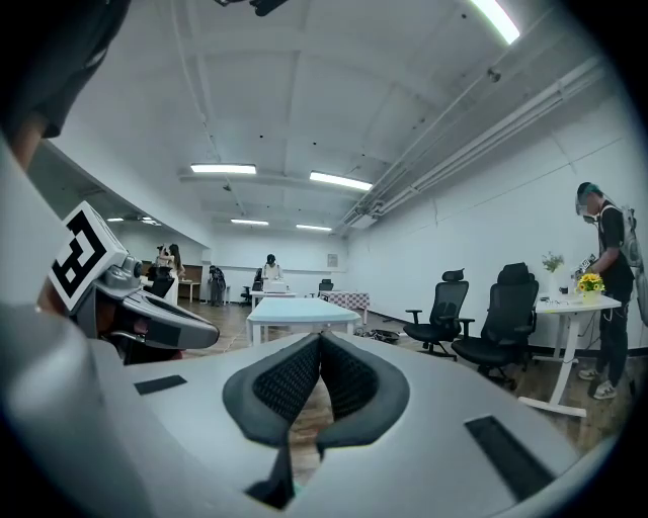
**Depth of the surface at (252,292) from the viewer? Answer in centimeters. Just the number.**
270.3

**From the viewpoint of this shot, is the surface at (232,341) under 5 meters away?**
Yes

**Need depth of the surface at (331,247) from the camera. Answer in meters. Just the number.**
6.306

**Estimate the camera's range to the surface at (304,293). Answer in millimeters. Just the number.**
5771

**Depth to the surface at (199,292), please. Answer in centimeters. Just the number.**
467.2

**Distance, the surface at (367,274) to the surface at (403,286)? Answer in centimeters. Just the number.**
167.6

